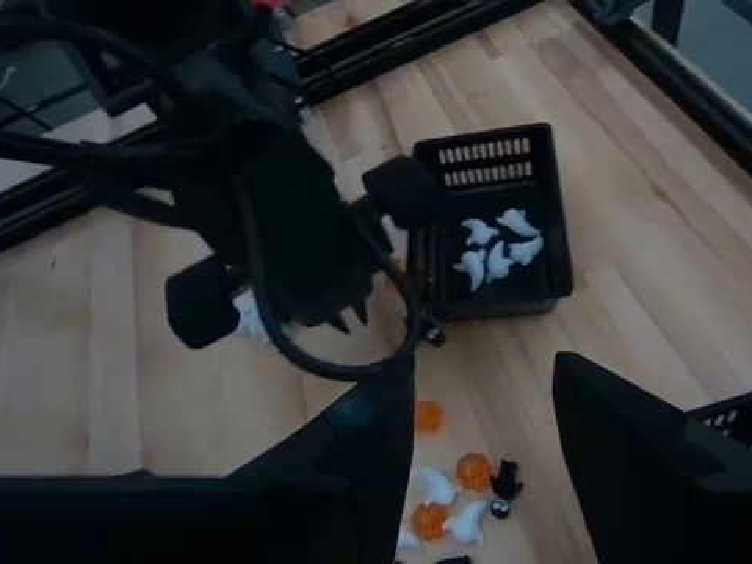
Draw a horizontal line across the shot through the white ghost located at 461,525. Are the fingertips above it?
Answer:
yes
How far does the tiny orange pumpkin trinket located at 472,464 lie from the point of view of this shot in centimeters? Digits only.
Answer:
33.1
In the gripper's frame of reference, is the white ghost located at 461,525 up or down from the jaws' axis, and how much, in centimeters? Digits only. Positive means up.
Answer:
-19.2
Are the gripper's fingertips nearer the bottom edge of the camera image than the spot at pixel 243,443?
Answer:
no
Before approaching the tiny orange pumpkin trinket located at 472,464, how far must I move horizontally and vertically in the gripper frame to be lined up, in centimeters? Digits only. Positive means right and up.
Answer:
1.1, -17.1
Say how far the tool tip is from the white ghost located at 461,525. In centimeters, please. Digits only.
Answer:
23.9
